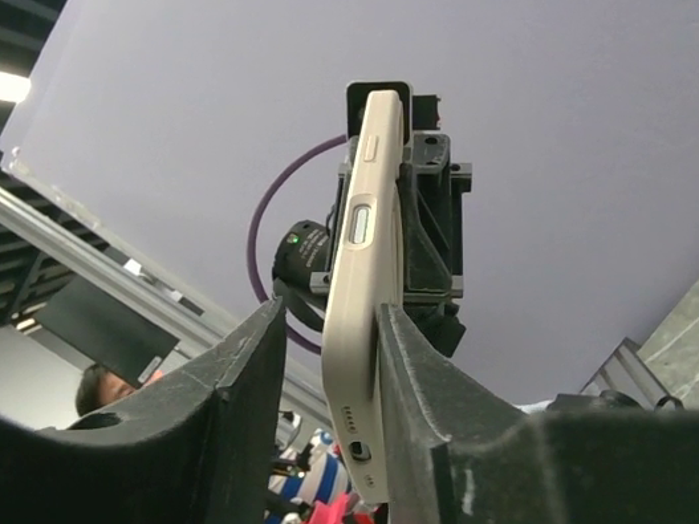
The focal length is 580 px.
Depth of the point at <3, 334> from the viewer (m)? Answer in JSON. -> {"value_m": 3.699}
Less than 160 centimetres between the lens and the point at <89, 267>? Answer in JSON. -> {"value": true}
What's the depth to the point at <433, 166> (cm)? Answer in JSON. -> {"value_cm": 29.9}
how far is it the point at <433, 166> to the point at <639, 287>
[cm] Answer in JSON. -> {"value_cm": 52.8}
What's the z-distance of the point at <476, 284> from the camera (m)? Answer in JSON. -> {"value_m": 0.756}
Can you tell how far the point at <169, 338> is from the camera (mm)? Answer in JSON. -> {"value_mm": 973}
